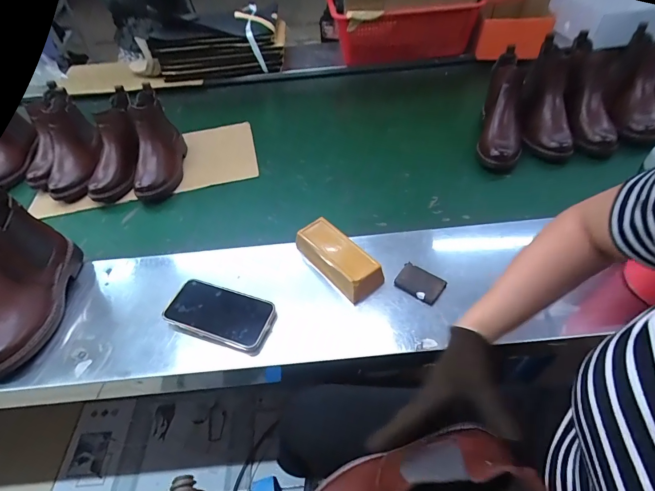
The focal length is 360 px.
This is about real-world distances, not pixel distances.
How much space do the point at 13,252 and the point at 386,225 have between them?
606 millimetres

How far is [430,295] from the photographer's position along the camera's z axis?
0.544 m

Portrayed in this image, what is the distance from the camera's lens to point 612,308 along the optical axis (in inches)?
20.79

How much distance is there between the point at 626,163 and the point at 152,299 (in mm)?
1025

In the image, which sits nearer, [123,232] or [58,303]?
[58,303]

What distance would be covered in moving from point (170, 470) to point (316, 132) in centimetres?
116.5

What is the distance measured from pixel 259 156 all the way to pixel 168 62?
569mm

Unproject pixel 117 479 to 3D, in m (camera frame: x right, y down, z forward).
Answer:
(-0.635, 0.708, 1.076)

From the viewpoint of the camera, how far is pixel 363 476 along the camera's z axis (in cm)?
39.1

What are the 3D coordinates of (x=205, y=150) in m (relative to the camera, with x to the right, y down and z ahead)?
(-0.286, -0.224, 0.834)

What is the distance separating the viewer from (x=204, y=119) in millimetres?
1161

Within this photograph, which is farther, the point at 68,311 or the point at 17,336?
the point at 68,311

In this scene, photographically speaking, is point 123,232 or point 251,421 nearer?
point 123,232

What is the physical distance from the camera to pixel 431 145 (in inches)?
44.51

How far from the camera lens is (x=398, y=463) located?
1.229 feet

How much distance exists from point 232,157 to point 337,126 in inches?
17.06

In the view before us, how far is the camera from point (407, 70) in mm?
1099

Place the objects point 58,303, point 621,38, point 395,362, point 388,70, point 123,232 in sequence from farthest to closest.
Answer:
point 621,38 > point 388,70 > point 123,232 > point 58,303 > point 395,362

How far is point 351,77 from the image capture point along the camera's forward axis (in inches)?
44.09

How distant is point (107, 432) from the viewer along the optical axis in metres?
1.173

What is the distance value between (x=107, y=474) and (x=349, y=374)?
104.0cm

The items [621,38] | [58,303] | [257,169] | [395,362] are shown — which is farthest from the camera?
[621,38]

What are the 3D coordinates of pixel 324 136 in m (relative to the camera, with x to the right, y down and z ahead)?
(-0.010, -0.364, 1.190)
